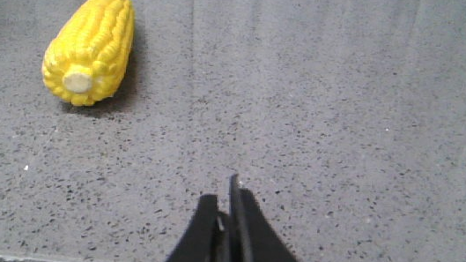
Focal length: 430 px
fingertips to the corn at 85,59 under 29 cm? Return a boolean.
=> true
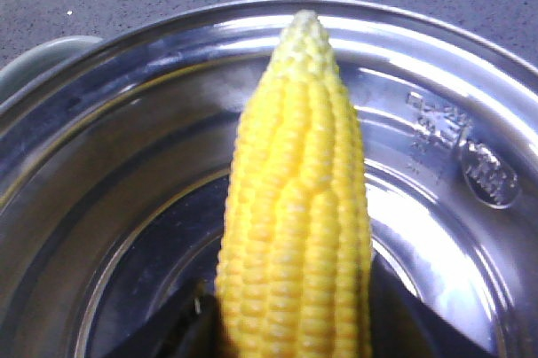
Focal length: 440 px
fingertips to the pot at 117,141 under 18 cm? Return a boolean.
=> true
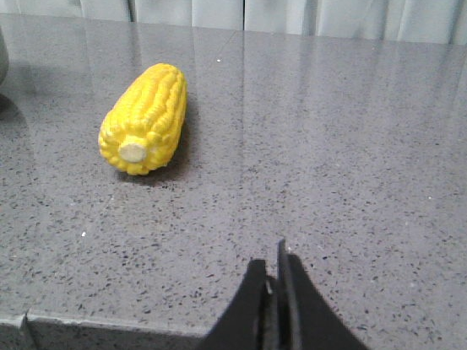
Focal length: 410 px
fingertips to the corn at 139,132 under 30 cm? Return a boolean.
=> true
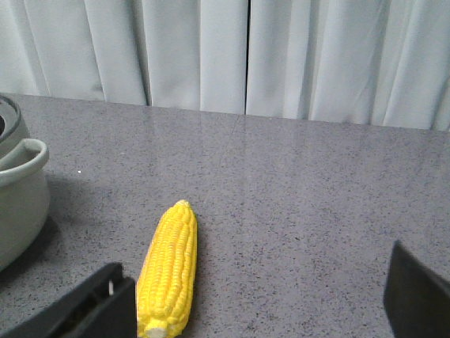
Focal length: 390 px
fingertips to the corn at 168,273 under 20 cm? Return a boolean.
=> false
